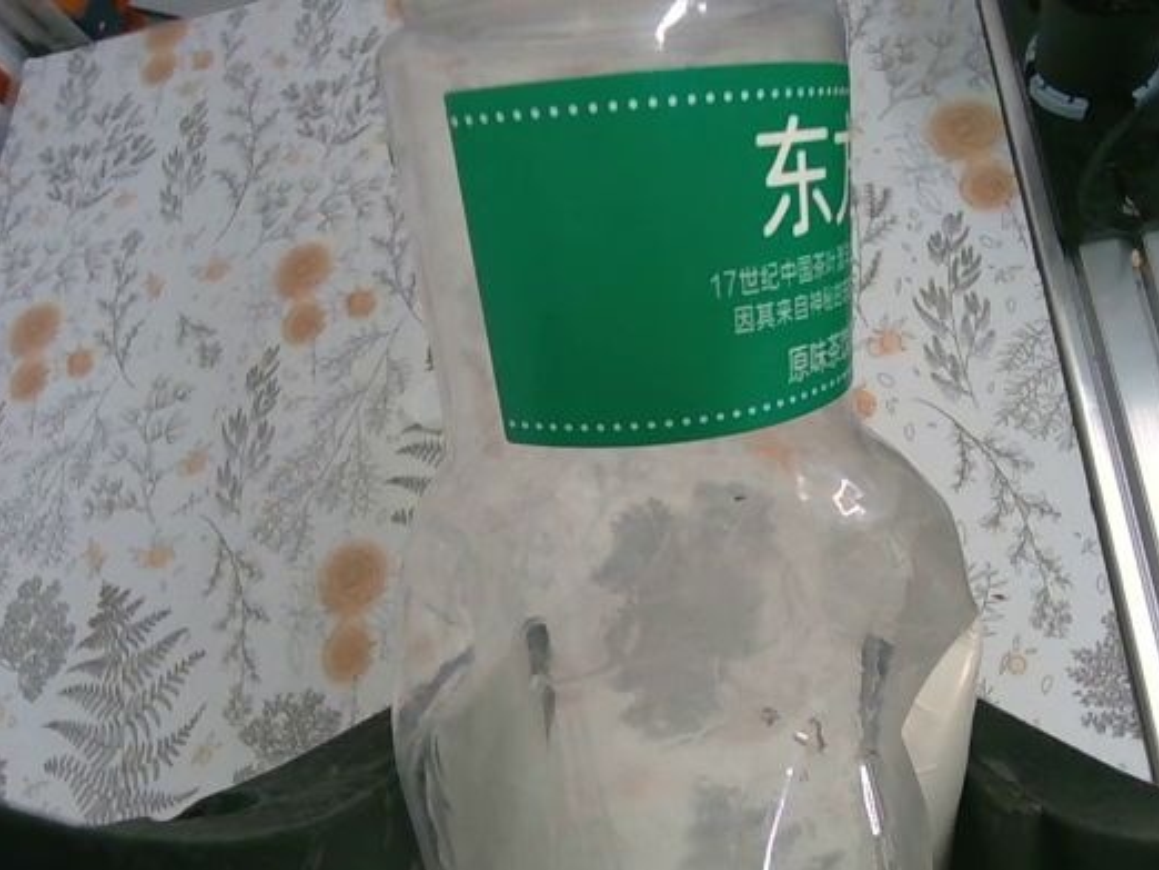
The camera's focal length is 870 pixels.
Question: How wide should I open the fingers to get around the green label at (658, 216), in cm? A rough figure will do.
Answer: 3 centimetres

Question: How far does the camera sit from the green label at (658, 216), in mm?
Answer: Roughly 63 millimetres.

